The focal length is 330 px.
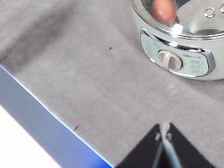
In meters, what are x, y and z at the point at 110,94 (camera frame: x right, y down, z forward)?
(-0.003, 0.019, 0.565)

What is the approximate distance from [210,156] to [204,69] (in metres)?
0.128

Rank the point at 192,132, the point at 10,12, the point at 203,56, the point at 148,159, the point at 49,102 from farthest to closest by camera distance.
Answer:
the point at 10,12 → the point at 49,102 → the point at 192,132 → the point at 203,56 → the point at 148,159

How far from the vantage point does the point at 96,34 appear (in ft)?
2.077

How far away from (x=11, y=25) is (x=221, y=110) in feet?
1.481

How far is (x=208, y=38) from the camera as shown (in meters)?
0.413

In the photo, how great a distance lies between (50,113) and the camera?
58.0 centimetres

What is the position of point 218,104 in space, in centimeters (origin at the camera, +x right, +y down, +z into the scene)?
(16.8, 3.3, 50.4)

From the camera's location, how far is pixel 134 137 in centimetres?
52.0

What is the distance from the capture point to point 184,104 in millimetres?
520

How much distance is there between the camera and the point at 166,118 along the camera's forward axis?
1.701ft

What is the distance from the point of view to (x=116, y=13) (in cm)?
64.4

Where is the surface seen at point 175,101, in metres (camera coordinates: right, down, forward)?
(0.103, 0.029, 0.527)

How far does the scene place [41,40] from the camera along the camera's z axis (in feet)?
2.167

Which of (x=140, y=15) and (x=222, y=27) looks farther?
(x=222, y=27)

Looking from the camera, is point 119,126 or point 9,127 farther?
point 9,127

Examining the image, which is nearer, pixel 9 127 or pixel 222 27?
pixel 222 27

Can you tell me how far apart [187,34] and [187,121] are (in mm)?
152

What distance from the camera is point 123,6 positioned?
25.50 inches

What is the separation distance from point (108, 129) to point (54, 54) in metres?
0.193

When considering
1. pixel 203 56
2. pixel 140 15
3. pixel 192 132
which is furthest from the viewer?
pixel 192 132

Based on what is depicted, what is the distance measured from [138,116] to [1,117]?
0.788ft

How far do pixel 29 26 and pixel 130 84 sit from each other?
0.838 feet
